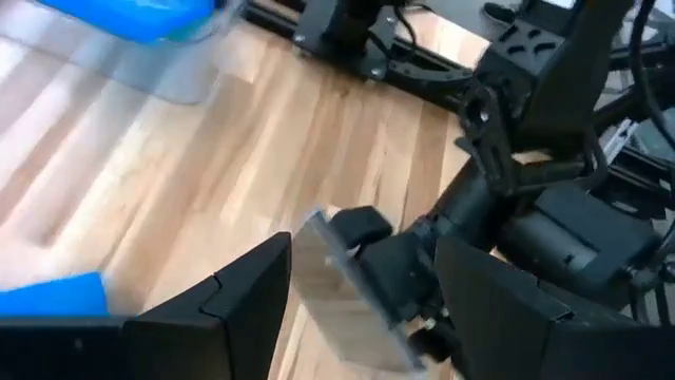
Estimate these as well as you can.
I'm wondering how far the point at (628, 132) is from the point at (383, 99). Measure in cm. It comes to 32.3 centimeters.
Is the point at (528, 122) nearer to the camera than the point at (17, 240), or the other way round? The point at (528, 122), by the look of it.
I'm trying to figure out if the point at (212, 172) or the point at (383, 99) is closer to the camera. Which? The point at (212, 172), it seems.
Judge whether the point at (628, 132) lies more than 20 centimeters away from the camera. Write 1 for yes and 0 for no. 1
